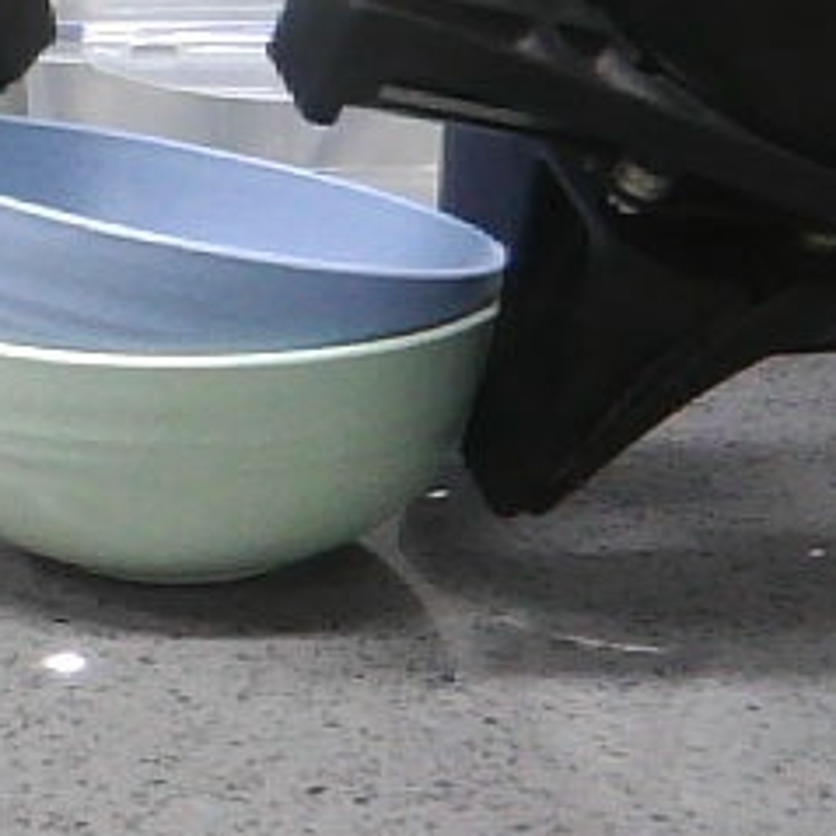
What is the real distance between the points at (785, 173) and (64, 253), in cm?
11.3
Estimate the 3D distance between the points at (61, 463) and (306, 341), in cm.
4.8
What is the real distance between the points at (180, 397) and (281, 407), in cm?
1.8
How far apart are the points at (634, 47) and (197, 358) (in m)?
0.083
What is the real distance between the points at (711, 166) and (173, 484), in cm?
10.3
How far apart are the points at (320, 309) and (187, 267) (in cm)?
2.4
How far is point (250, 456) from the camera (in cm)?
30.0
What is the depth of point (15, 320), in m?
0.293
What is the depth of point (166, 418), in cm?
29.4
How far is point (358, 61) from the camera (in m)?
0.239
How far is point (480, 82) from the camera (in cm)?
24.2
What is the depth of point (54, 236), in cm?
28.3
